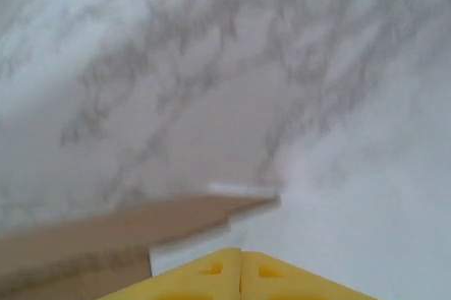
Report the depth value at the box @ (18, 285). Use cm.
33.2 cm.
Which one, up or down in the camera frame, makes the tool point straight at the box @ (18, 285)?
Down.
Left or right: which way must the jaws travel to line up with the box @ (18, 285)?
Left.
